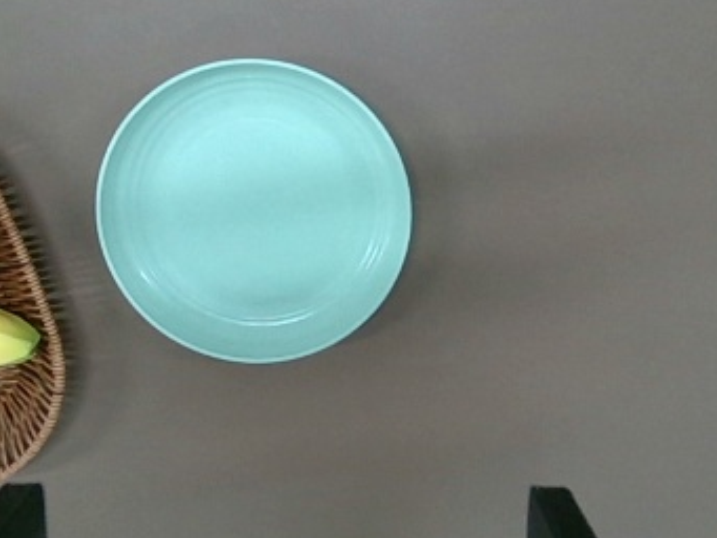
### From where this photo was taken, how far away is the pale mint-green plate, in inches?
Looks like 20.7 inches.

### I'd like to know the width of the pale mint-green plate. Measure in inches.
It's about 7.7 inches across.

